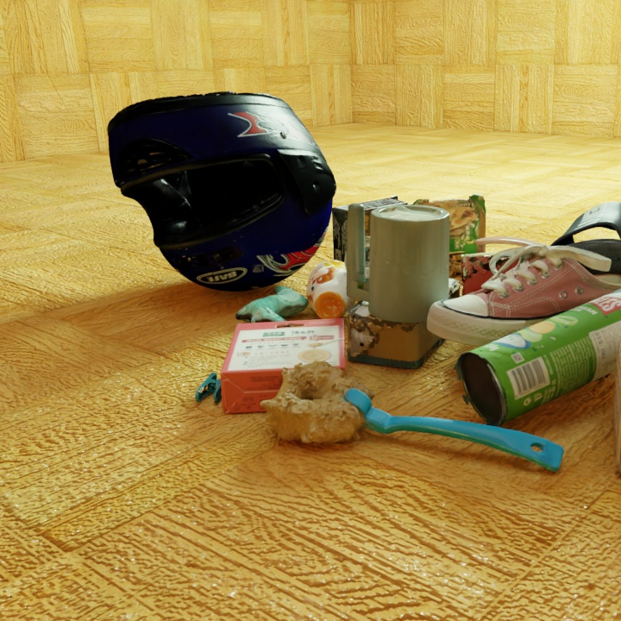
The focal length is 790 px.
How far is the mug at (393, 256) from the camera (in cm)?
80.8
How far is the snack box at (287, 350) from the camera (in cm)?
77.1
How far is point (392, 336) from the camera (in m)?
0.860
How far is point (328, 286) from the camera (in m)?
0.926
